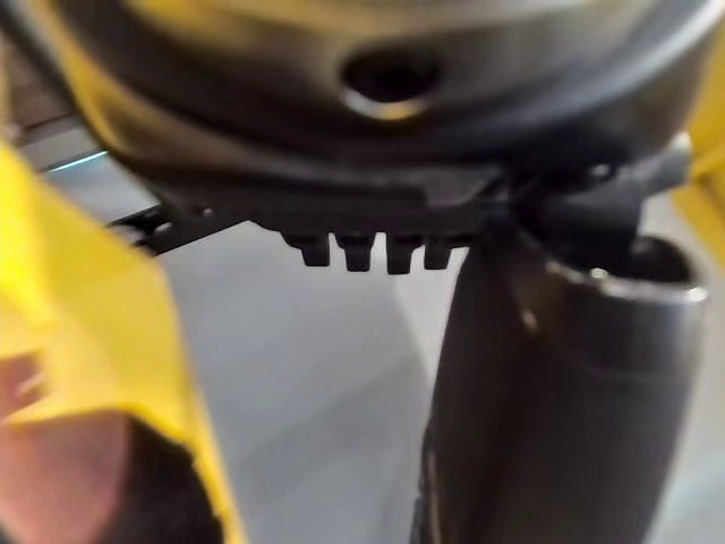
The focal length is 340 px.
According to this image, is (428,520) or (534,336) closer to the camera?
(534,336)

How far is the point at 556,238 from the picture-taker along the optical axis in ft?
0.178

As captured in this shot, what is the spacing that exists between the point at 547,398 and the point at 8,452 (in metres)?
0.167

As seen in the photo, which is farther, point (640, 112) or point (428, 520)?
point (428, 520)

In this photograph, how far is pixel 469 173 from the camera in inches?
2.17

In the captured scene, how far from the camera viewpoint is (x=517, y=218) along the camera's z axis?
0.185 ft

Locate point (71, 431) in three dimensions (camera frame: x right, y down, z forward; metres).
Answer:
(-0.115, 0.052, 0.127)

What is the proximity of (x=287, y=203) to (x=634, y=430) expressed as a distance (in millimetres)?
64

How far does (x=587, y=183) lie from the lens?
2.15 inches

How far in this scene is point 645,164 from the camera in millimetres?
56

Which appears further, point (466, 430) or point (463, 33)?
point (466, 430)

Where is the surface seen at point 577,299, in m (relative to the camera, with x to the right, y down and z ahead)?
(0.027, 0.001, 0.047)

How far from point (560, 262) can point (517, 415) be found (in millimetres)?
25

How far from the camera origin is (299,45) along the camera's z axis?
0.044 meters

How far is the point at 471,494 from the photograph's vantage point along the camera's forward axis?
0.065m

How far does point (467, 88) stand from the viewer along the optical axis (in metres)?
0.049

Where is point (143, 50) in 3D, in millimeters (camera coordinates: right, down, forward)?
(-31, -31, 44)

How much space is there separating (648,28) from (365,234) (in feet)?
0.179

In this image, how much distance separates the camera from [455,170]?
5.5cm

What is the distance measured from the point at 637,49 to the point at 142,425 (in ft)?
0.626

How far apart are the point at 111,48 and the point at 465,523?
0.095 metres
